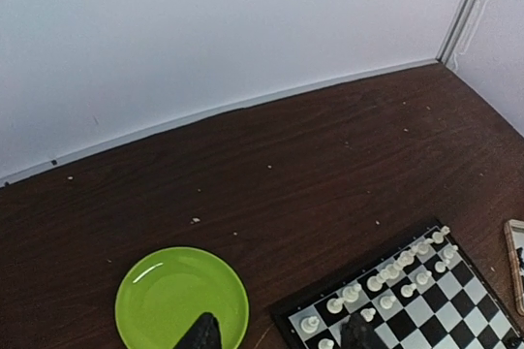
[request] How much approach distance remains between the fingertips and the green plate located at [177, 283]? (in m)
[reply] Around 0.196 m forward.
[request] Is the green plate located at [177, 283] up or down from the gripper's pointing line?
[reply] It's down.
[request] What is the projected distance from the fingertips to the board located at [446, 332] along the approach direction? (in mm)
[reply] 152 mm more.
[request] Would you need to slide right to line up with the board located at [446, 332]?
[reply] Yes
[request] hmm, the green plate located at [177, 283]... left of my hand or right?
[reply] Hmm, left.
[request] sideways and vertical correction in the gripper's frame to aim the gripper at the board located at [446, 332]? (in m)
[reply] The gripper should go 0.207 m right and 0.243 m down.
